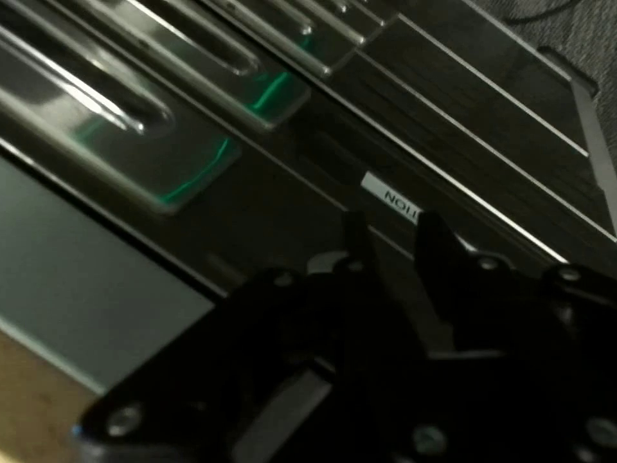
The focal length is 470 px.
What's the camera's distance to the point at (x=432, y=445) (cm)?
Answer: 6.6 centimetres
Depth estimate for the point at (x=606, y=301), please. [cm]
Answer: 10.7 centimetres
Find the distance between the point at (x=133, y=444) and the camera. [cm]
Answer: 7.5 centimetres
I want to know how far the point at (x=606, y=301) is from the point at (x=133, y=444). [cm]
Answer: 10.3 centimetres
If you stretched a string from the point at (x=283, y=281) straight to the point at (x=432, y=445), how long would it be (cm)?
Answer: 5.8 centimetres
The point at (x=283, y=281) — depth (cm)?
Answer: 11.6 centimetres
